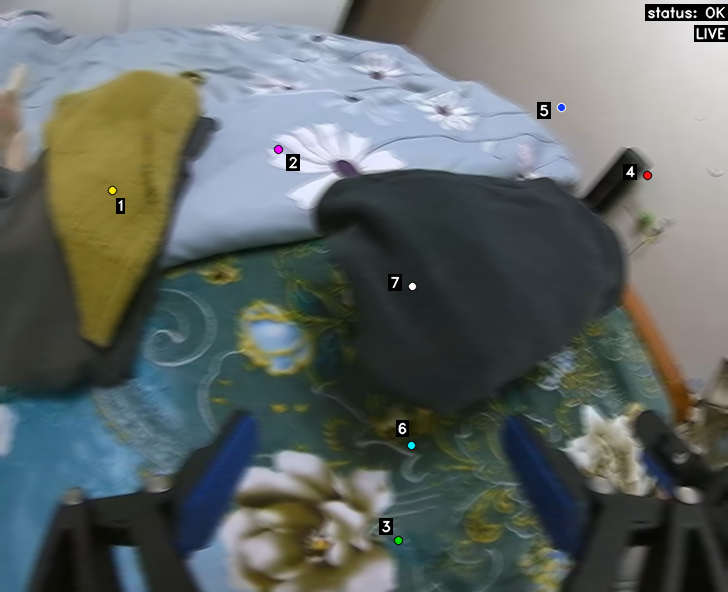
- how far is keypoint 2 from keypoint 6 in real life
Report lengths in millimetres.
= 408
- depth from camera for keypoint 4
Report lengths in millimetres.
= 1198
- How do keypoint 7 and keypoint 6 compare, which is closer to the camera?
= keypoint 7
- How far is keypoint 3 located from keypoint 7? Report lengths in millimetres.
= 229
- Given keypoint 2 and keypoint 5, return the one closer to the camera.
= keypoint 2
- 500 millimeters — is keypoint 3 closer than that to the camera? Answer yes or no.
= yes
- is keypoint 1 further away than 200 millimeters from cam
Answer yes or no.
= yes
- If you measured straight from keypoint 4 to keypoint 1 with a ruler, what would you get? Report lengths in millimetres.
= 2004
